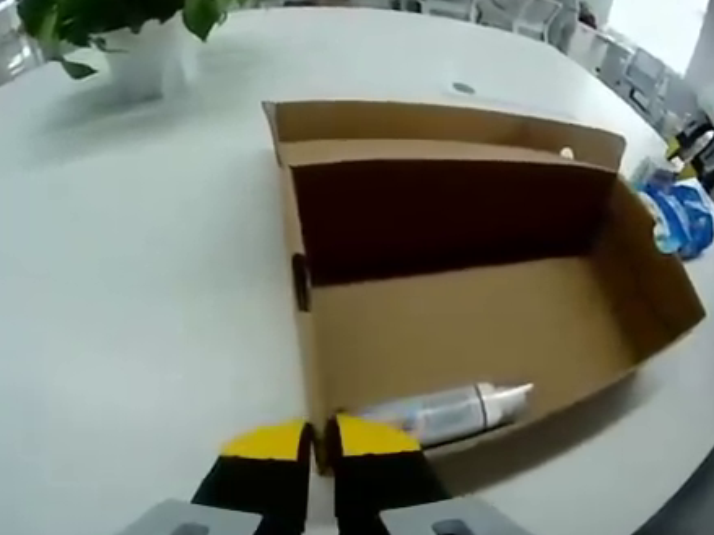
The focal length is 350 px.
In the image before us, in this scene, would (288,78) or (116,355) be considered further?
(288,78)

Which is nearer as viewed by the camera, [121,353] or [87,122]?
[121,353]

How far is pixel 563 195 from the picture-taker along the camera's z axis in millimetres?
243

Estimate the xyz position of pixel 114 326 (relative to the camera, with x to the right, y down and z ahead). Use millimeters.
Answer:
(-176, 44, 203)

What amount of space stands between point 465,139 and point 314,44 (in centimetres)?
38.8

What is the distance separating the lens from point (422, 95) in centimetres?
44.6

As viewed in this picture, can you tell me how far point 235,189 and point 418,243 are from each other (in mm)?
171

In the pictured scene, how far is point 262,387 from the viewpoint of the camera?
7.75 inches

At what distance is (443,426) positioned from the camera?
16.6 cm

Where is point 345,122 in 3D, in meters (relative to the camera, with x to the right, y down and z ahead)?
(-0.009, -0.144, 0.321)

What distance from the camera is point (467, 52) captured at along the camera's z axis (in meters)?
0.62

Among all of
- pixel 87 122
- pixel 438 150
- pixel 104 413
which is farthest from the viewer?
pixel 87 122

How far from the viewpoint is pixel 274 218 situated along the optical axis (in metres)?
0.28

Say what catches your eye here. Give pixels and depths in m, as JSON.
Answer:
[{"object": "open shoe box", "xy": [470, 287], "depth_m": 0.254}]

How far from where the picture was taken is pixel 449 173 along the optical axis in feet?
0.68

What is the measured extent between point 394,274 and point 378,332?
4.9 cm

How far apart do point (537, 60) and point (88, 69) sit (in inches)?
39.91

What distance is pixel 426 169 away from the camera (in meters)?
0.20
